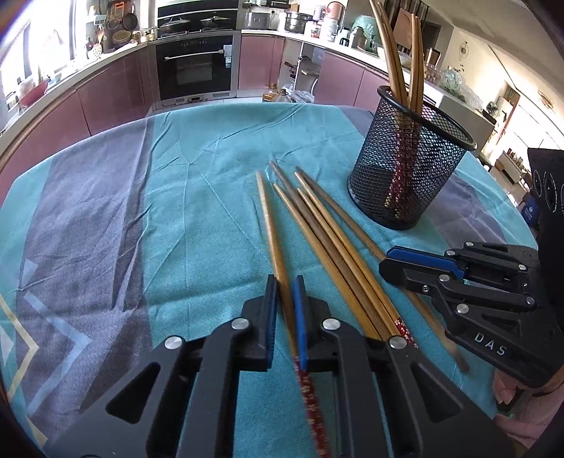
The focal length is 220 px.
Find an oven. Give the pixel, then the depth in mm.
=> (196, 67), 1557mm
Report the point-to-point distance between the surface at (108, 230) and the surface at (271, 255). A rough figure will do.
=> 130mm
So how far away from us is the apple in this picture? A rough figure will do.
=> not visible
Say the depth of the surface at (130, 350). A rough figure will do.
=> 87mm
